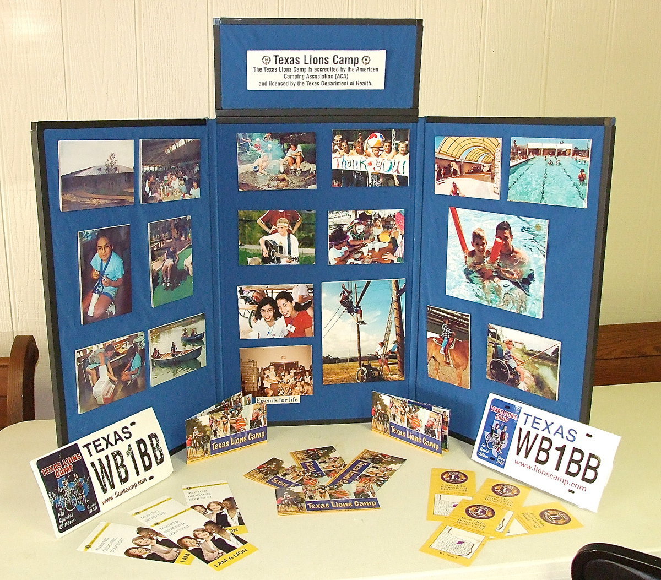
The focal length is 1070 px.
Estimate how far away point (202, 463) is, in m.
2.410
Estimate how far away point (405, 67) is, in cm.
245.3
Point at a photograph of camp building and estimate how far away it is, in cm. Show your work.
Position in the image: (95, 174)
Endpoints: (59, 182), (133, 166)
Size in pixels = sqrt((133 - 59)^2 + (182 - 166)^2) = 76 px
Physical size: about 15.3 cm
Distance = focal length * physical size / size in pixels = 1070 * 15.3 / 76 = 215.4 cm
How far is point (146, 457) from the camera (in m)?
2.323
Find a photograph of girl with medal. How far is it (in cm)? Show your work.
Position in the image: (104, 272)
Endpoints: (102, 319), (107, 228)
Size in pixels = sqrt((107 - 102)^2 + (319 - 228)^2) = 91 px
Physical size: about 19.1 cm
Distance = focal length * physical size / size in pixels = 1070 * 19.1 / 91 = 224.6 cm
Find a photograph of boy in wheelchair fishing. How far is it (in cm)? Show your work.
Position in the image: (523, 361)
Endpoints: (486, 339), (557, 381)
Size in pixels = sqrt((557 - 486)^2 + (381 - 339)^2) = 82 px
Physical size: about 18.4 cm
Distance = focal length * physical size / size in pixels = 1070 * 18.4 / 82 = 240.1 cm
